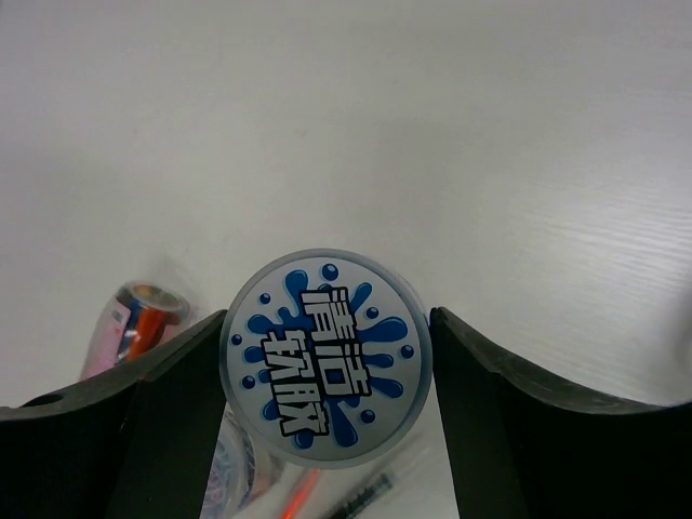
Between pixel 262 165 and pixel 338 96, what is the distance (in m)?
0.068

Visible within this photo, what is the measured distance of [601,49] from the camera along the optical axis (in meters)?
0.221

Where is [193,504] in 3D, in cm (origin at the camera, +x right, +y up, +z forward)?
(-3.8, -5.8, 10.2)

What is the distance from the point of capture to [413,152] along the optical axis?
0.249 m

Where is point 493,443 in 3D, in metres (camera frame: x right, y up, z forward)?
(0.028, -0.034, 0.080)

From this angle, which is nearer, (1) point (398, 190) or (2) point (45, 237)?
(1) point (398, 190)

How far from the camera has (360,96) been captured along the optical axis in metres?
0.267

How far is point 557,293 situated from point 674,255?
5.3 centimetres

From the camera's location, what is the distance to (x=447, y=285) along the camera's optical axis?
0.232 meters

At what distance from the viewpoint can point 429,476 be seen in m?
0.222

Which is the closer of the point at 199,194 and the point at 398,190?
the point at 398,190

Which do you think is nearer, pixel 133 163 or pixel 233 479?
pixel 233 479

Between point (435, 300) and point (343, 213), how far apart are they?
2.99 inches

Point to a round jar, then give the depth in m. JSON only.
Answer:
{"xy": [327, 357], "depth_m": 0.120}

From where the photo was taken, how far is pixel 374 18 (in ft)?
0.892

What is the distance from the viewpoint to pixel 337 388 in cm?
12.0

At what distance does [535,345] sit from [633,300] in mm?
49

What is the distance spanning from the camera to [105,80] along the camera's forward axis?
35.6 cm
